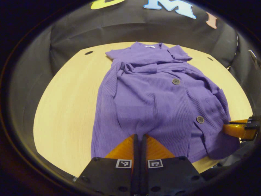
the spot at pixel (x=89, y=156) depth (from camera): 0.123 meters
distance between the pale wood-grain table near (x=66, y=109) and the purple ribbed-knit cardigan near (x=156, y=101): 0.242 meters
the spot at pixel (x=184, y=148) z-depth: 0.108 meters
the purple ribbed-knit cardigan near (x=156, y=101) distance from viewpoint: 0.178 meters
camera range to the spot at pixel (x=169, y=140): 0.127 meters
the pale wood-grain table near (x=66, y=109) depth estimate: 0.194 meters
